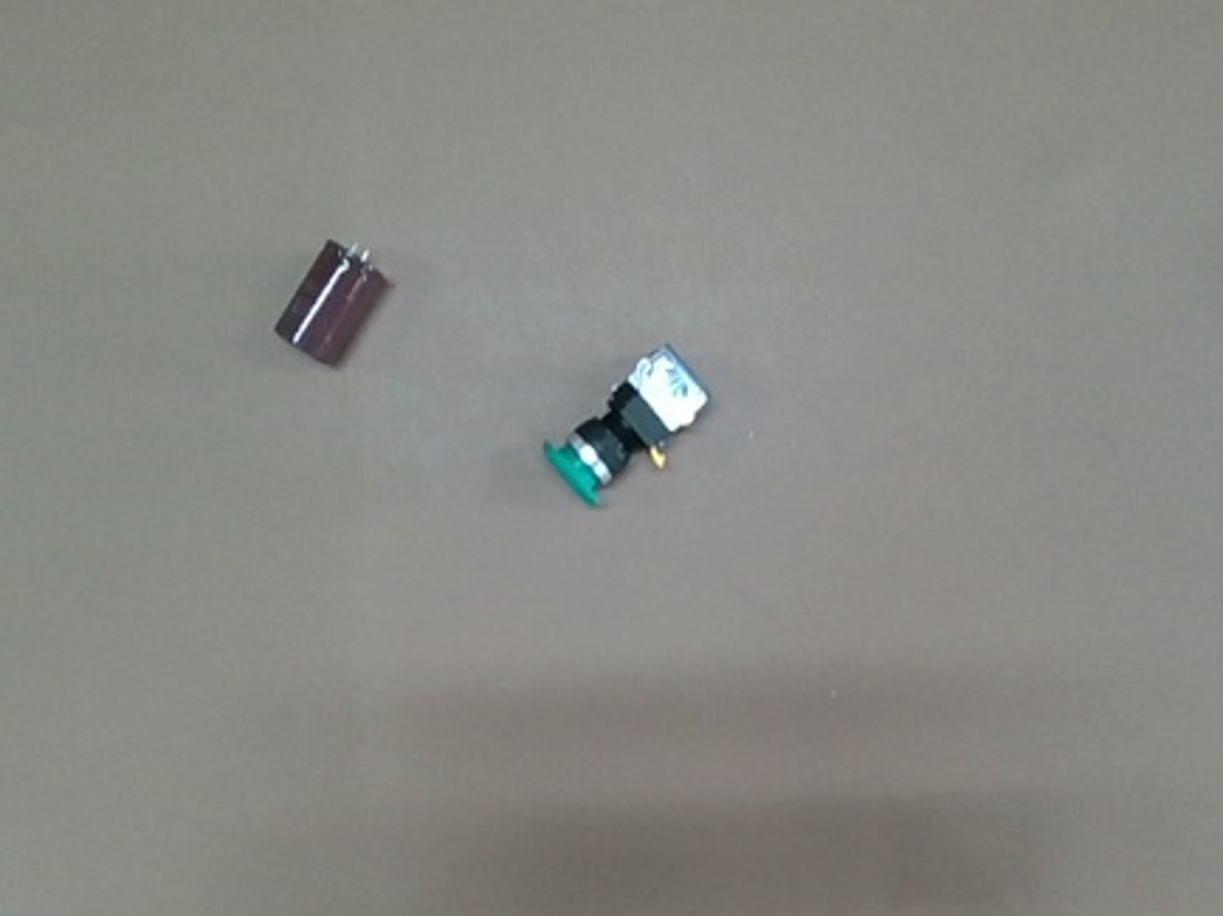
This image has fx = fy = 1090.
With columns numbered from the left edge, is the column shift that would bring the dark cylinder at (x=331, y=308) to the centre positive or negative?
positive
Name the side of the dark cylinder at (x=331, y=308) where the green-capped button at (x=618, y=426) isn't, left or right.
left
